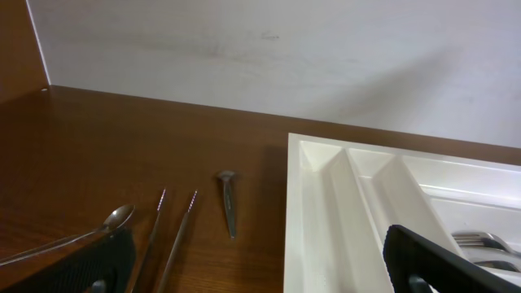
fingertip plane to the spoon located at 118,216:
0.167 meters.
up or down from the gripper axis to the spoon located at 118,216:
Down.
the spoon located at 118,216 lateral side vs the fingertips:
Left.
